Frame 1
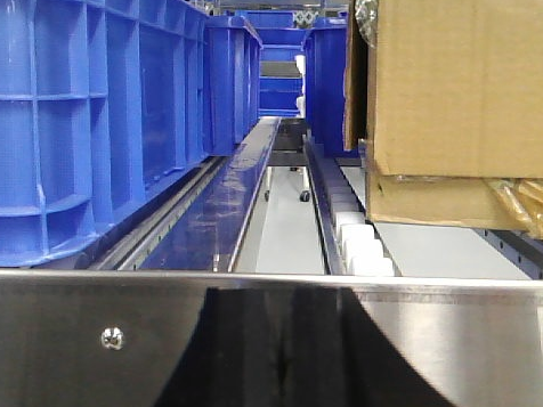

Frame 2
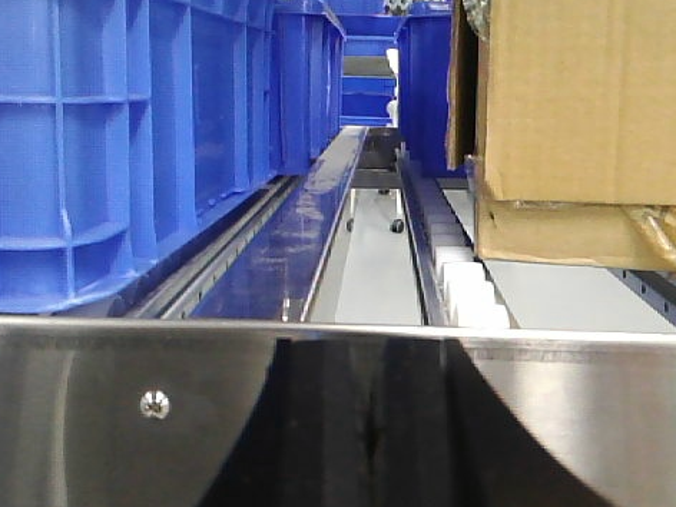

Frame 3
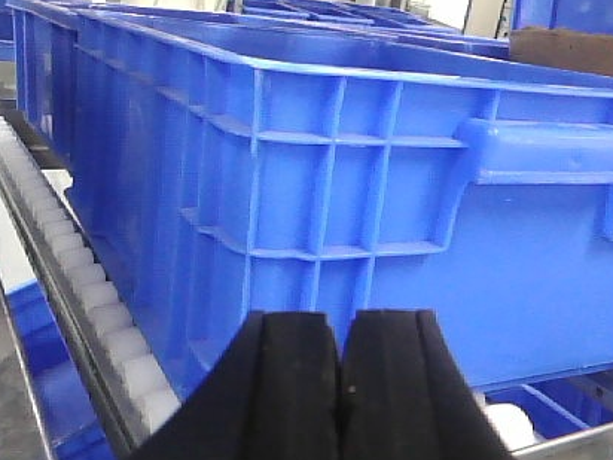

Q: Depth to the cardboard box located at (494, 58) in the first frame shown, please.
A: 356 millimeters.
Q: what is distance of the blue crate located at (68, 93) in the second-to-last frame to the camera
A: 276 millimeters.
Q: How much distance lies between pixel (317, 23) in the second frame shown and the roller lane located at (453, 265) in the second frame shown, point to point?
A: 401 millimeters.
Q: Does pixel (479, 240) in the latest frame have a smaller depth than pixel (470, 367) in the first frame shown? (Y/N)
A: N.
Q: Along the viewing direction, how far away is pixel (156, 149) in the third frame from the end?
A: 478 millimeters.
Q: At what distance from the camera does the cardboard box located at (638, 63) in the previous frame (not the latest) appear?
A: 351 millimeters.
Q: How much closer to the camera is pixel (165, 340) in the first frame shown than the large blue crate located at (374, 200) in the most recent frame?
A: 92 millimeters.
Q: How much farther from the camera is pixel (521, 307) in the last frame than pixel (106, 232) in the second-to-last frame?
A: 77 millimeters.
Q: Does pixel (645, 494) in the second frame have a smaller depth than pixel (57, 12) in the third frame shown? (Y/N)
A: Y.
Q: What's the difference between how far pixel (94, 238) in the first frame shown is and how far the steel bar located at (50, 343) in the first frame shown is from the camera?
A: 95 millimeters.
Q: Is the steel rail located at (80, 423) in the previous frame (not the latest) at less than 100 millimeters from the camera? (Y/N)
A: N.
